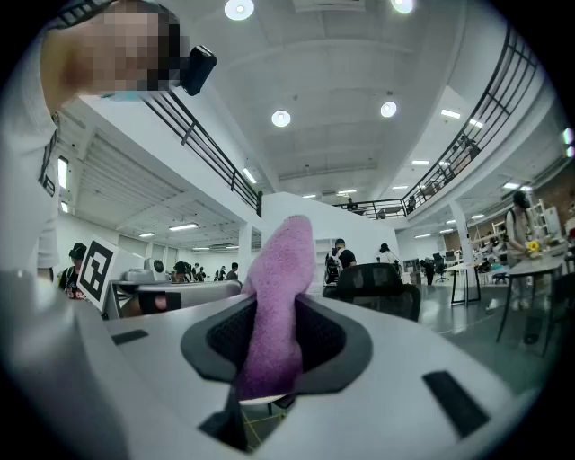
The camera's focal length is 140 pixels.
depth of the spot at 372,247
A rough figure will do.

I'd say 2.9 m.

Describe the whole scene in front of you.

Your gripper is holding a fuzzy purple item above a light-coloured table, with a person whose face is pixelated leaning in at the upper left. Behind it is a large white hall with a railed upper level, ceiling lights, tables and a black chair. Several people are standing around in the background, and a black-and-white square marker is visible on the left.

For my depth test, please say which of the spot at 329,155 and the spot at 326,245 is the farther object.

That would be the spot at 329,155.

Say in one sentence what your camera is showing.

A dark gripper holds a fuzzy purple object over a pale tabletop in a large, bright indoor workspace with people in the background.

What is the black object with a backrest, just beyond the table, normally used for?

Sitting on

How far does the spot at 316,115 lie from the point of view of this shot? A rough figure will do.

I'd estimate 3.4 m.

